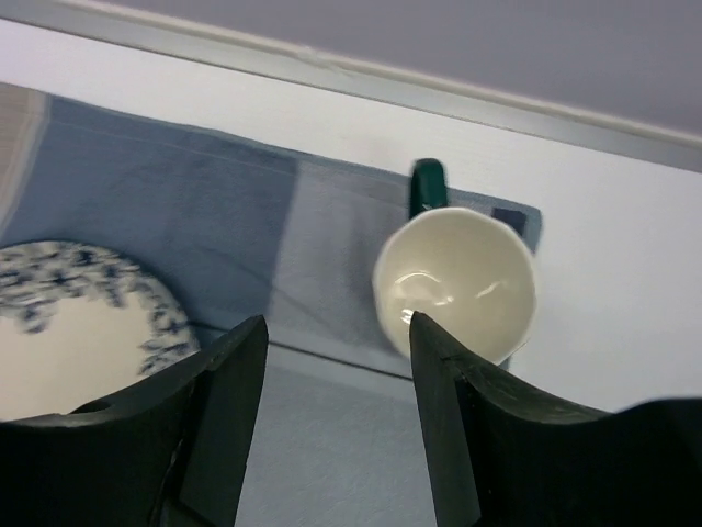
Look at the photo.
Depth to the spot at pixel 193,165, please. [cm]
Around 31.8 centimeters

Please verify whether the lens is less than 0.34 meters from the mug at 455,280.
Yes

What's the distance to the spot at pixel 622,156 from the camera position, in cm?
Around 33.1 centimeters

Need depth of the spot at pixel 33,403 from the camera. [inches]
Around 11.6 inches

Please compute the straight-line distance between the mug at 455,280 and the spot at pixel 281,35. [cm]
Around 24.2 centimeters

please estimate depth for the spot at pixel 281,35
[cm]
Around 33.0 centimeters

